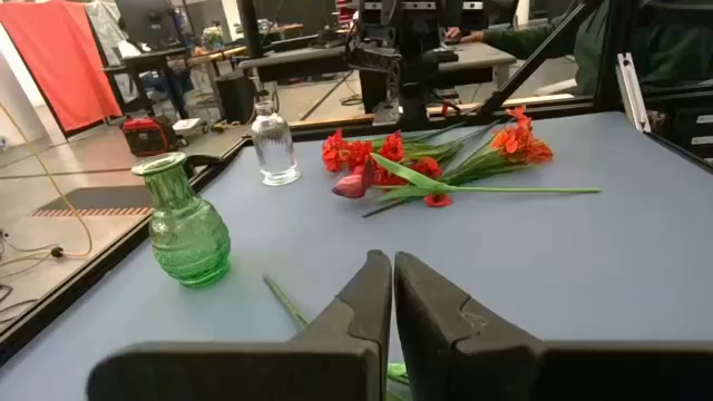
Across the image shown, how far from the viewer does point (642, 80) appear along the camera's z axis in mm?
672

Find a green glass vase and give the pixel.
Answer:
(184, 223)

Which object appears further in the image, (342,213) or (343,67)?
(343,67)

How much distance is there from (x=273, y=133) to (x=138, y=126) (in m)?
3.798

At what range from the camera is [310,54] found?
3.465 ft

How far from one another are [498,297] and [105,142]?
5480mm

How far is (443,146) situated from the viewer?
0.588 meters

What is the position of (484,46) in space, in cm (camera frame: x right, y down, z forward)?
(44.6, -56.7, 128.8)

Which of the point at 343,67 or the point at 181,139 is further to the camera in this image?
the point at 181,139

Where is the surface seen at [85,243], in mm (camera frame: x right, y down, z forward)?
(-1774, 255, 2307)

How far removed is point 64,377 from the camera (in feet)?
0.976

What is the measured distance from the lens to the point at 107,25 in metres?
3.698

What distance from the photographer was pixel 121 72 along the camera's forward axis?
3797mm

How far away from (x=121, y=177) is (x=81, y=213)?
0.664 metres

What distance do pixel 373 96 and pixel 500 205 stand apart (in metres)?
0.741

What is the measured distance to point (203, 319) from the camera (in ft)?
1.096

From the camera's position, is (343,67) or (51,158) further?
(51,158)

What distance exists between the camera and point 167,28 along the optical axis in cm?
383.3
